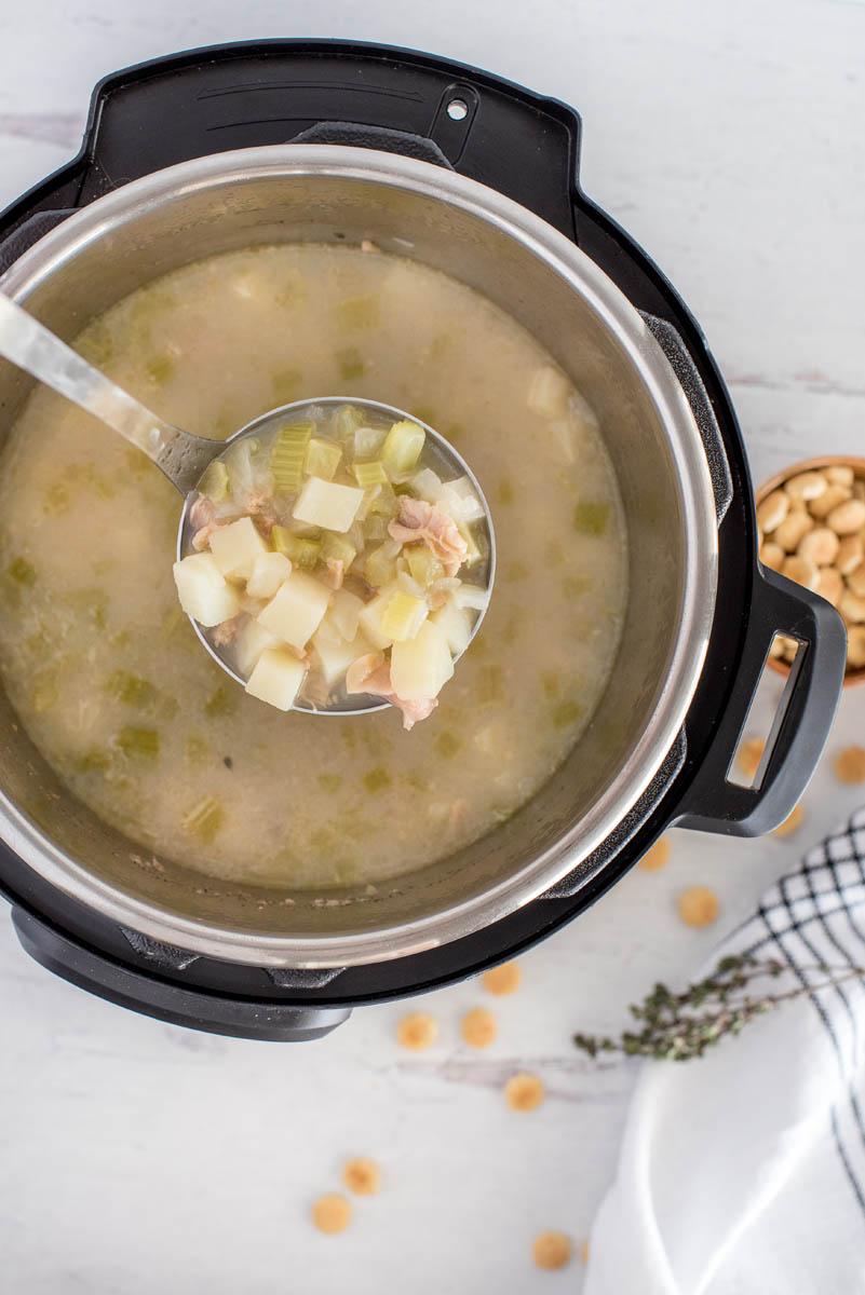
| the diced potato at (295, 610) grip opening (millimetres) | 15 |
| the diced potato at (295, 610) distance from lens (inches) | 17.7 |
